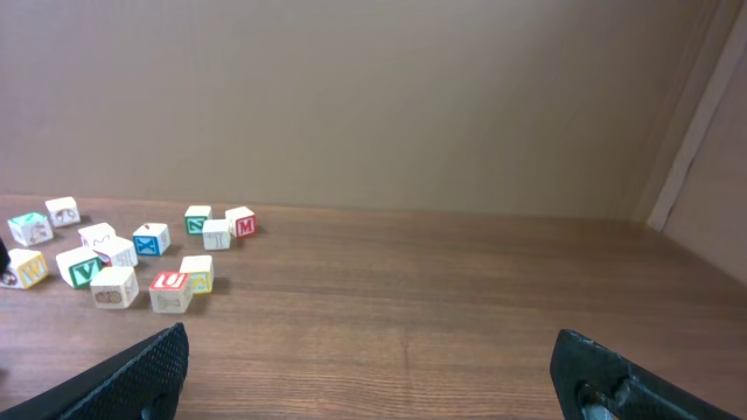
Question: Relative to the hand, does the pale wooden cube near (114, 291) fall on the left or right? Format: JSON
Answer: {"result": "left"}

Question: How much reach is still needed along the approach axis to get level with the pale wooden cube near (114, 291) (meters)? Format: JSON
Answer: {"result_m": 0.229}

